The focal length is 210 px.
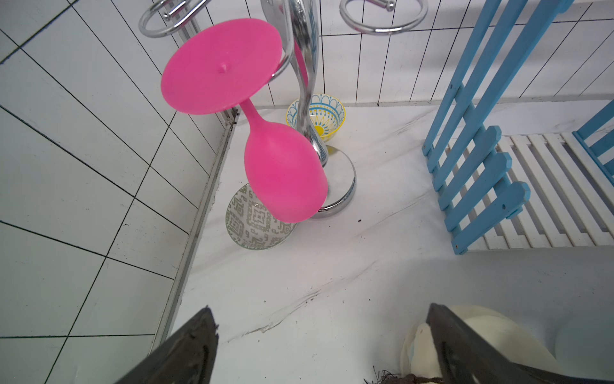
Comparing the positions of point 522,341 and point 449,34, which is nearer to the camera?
point 522,341

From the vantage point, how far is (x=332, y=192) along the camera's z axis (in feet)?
1.235

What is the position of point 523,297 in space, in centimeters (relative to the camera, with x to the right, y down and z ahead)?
(28.9, 13.7, 30.1)

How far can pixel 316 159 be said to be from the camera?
0.229 m

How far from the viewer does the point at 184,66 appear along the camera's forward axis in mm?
132

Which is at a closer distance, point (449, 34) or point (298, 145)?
point (298, 145)

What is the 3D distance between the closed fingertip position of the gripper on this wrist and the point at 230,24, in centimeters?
16.8

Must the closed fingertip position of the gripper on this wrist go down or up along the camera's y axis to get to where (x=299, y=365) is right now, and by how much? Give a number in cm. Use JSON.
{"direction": "down", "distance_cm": 16.1}

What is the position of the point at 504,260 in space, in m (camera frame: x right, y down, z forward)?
(0.282, 0.096, 0.325)

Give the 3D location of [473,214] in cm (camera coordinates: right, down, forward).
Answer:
(24.7, 3.2, 34.2)

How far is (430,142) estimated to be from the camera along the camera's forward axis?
0.407m

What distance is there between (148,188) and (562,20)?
2.540 feet

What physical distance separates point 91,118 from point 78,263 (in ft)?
0.586

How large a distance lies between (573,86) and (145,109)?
89.7 centimetres

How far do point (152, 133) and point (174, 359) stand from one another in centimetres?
40.1

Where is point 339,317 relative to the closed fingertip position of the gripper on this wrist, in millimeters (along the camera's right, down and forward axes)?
(30, 114, 208)

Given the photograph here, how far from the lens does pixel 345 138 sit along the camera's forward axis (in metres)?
0.460

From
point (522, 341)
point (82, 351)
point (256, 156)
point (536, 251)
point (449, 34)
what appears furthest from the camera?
point (449, 34)

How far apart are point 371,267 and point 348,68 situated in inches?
14.35

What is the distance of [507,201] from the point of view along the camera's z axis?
22.7 centimetres

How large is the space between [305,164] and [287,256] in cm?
19.0

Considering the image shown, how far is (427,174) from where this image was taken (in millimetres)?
407

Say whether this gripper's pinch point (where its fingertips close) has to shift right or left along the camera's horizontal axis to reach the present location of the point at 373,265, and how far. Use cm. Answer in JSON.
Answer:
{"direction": "right", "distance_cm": 8.7}

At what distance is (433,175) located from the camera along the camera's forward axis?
405 millimetres

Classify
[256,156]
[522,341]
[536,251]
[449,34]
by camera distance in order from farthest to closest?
1. [449,34]
2. [536,251]
3. [522,341]
4. [256,156]

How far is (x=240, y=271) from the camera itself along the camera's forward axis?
34.1cm
